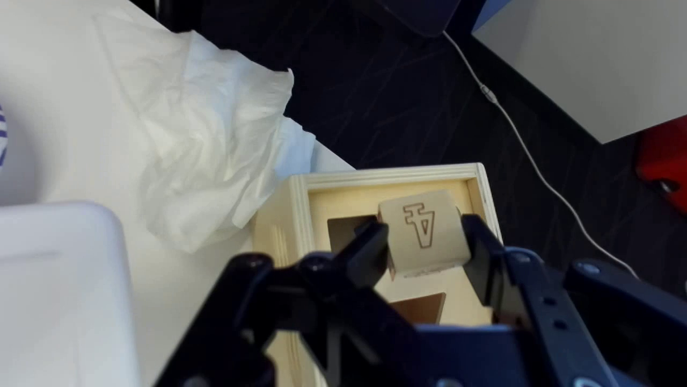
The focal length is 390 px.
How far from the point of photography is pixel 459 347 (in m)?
0.09

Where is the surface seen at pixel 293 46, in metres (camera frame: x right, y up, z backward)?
(-0.185, 0.516, -1.369)

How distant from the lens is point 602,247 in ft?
5.77

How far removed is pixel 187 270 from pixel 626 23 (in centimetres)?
160.2

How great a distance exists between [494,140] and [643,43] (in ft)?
1.88

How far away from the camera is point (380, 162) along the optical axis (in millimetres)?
1408

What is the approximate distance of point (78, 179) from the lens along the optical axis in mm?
311

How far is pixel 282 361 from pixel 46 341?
0.15 meters

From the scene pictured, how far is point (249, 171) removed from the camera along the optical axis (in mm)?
308

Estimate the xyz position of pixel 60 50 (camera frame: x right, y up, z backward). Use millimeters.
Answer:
(-237, 119, -327)

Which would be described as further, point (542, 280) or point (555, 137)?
point (555, 137)

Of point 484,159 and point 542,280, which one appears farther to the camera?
point 484,159

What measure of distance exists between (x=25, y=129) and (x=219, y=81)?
151mm

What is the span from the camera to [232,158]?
0.33m

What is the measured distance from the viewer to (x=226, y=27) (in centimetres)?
129.0

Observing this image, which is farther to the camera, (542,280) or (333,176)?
(333,176)

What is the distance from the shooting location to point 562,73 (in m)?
1.57

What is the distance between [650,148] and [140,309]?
2.39m

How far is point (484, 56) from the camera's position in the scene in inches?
64.84

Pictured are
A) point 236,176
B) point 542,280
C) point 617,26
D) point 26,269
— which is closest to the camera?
point 542,280

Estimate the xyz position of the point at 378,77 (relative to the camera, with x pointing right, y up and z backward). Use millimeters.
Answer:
(118, 439, -1473)

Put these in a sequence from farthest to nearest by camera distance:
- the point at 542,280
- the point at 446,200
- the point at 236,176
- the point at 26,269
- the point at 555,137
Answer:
the point at 555,137, the point at 236,176, the point at 26,269, the point at 446,200, the point at 542,280

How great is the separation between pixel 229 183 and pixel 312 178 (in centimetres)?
10.6
